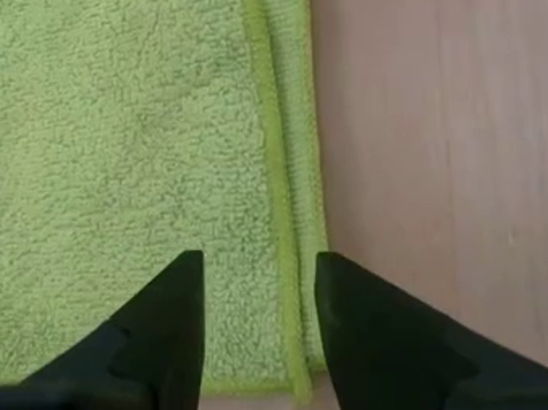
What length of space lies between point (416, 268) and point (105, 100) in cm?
11.8

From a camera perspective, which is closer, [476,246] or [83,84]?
[476,246]

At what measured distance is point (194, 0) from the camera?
17.4cm

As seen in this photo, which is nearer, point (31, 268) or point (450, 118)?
point (450, 118)

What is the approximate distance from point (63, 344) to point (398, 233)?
0.393ft

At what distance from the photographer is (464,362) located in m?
0.068

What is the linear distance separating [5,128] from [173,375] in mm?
160

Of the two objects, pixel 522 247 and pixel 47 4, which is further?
pixel 47 4

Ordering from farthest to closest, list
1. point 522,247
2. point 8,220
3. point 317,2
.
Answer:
point 8,220 > point 317,2 > point 522,247

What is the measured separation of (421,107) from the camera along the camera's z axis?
0.154 metres

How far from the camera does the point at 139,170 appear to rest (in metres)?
0.177

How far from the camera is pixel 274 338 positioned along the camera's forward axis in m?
0.160

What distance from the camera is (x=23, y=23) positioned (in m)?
0.197

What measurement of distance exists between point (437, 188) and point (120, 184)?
102 millimetres

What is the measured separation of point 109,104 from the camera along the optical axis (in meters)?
0.182

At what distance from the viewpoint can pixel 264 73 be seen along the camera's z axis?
0.167 m

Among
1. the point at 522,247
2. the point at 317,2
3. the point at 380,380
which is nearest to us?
the point at 380,380

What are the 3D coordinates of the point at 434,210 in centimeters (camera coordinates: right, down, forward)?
(4.4, 0.1, 15.1)

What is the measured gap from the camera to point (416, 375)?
0.068 meters

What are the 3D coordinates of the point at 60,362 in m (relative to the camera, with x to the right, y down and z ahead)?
(-0.026, 0.019, 0.061)

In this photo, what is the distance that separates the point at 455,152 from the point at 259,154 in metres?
0.056

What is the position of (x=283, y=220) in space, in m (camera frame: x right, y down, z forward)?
(0.002, 0.005, 0.161)

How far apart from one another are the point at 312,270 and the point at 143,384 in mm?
102
